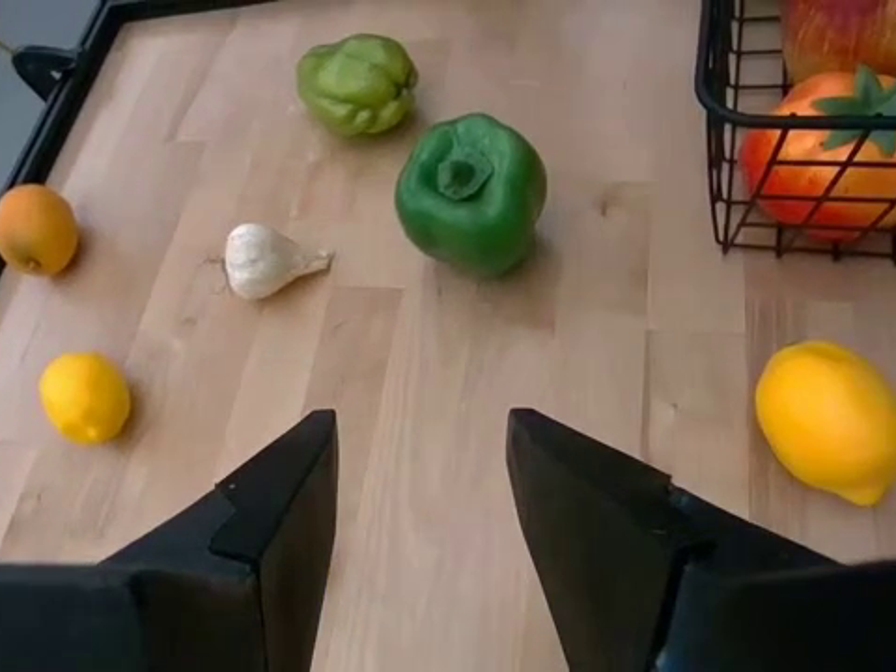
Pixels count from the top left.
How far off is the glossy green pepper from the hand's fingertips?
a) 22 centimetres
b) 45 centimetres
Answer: a
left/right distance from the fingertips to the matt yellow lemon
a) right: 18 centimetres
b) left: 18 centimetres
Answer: a
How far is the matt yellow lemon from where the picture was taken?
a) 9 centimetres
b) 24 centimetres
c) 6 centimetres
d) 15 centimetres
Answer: b
